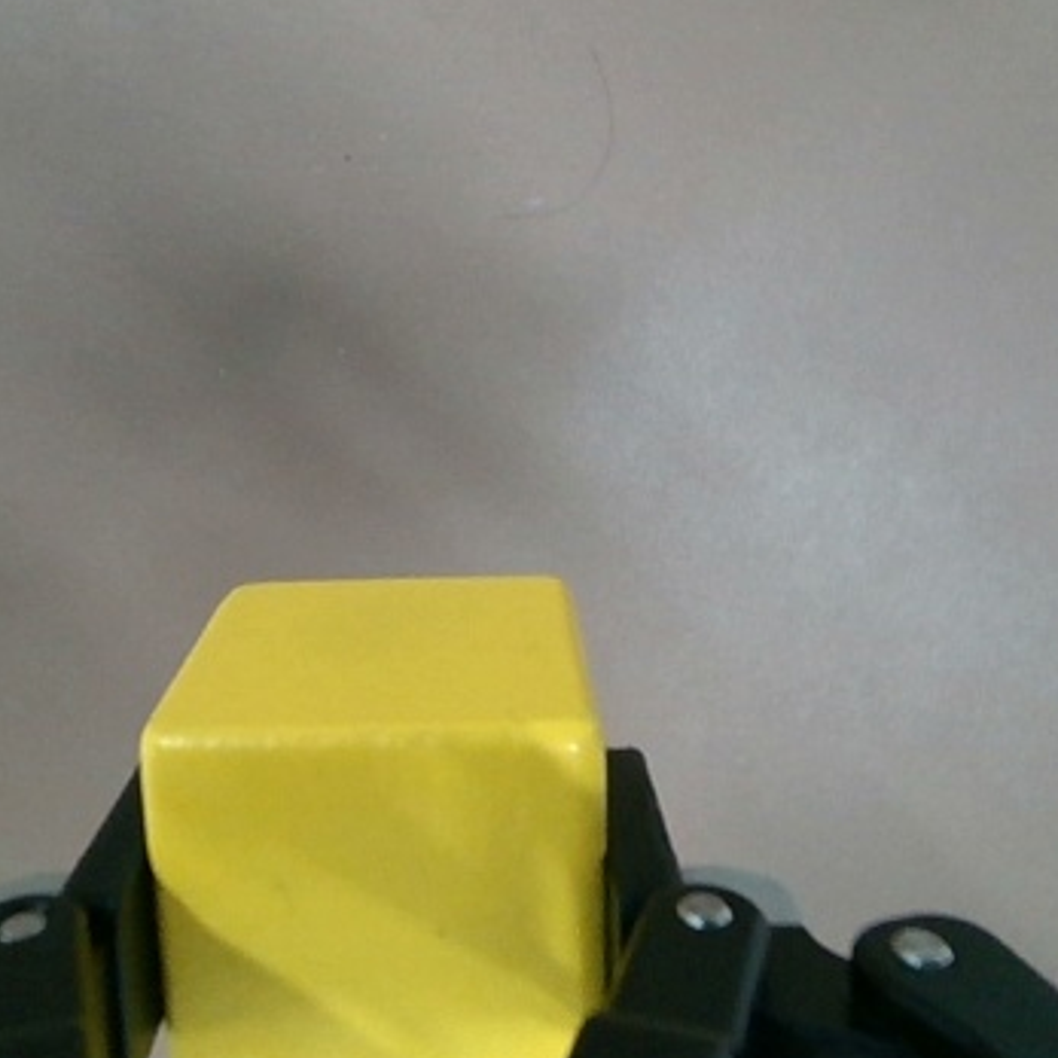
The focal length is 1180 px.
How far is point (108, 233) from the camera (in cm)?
36.3
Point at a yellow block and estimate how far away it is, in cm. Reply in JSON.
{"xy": [373, 754], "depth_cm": 12.3}
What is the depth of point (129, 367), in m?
0.36
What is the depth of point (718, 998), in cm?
10.0
